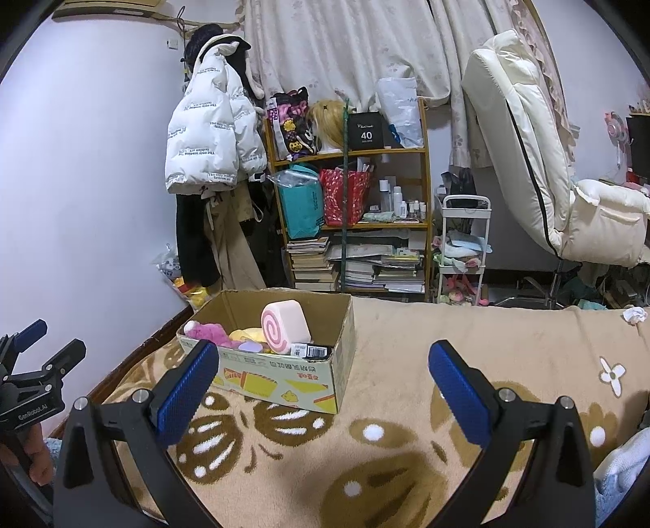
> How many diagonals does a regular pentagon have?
A regular pentagon has five diagonals.
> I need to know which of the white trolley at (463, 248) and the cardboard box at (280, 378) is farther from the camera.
white trolley
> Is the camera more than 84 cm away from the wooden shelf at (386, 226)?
Yes
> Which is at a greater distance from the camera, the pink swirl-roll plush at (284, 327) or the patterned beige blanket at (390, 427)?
pink swirl-roll plush
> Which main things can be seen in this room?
There is a bed with a blanket, a box of soft items, a shelf unit, a white cart, a cream chair, curtains and hanging clothes.
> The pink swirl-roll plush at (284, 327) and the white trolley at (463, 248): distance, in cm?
82.4
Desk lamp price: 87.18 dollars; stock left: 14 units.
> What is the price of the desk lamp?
The desk lamp costs 87.18 dollars.
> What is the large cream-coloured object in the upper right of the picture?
It is a padded chair with a high back.
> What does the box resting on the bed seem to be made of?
It seems to be made of cardboard.
